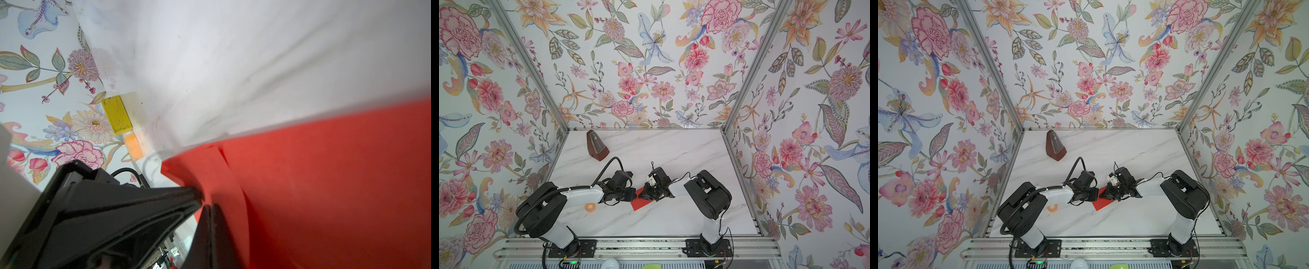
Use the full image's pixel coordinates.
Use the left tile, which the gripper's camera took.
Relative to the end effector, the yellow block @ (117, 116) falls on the left.
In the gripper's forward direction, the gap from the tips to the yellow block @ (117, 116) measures 18cm.
